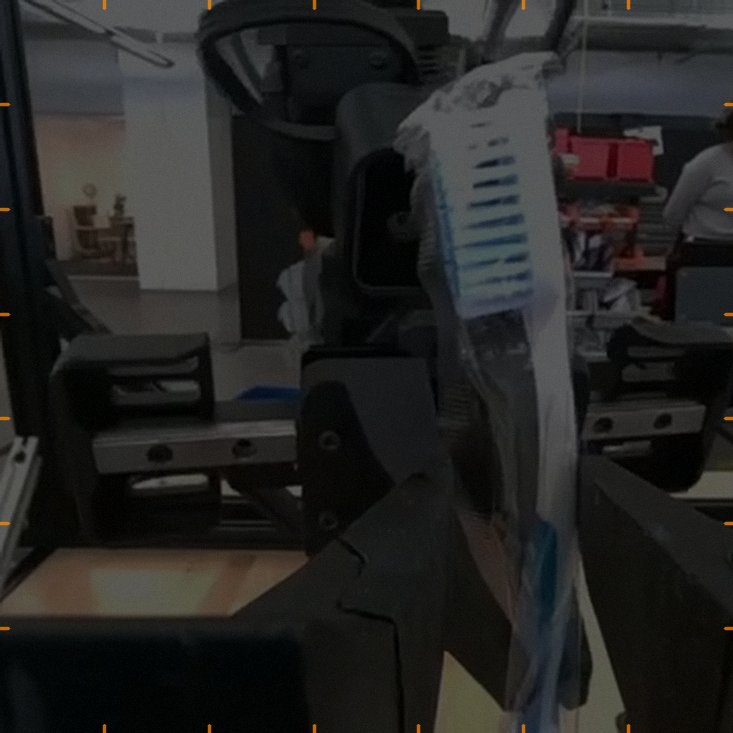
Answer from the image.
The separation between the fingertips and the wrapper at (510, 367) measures 20 mm.
